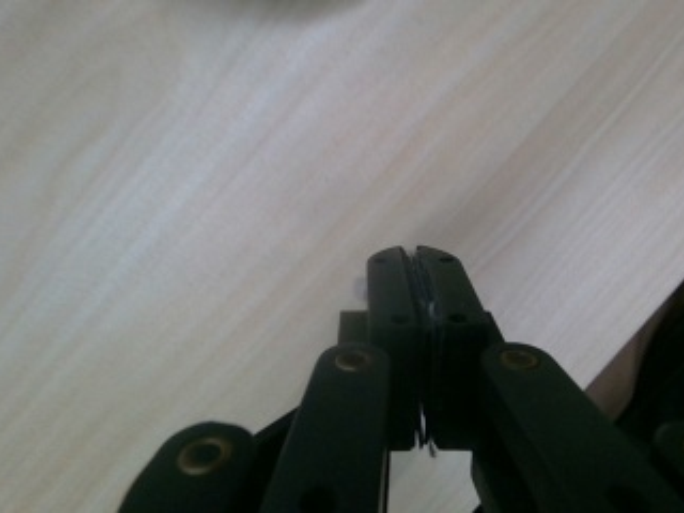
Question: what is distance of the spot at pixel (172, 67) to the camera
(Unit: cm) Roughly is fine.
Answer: 19 cm

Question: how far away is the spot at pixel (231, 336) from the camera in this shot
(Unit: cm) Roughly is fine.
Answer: 21 cm

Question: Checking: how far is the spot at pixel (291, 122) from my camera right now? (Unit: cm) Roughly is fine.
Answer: 20 cm

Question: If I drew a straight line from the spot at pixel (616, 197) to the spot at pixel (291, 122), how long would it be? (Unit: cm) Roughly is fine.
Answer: 15 cm

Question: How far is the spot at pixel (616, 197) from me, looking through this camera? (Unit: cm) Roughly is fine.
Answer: 21 cm

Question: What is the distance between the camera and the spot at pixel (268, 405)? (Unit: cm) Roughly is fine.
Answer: 21 cm

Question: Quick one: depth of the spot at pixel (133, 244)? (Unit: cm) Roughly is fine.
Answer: 20 cm

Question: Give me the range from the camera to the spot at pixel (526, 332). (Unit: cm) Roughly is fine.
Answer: 22 cm

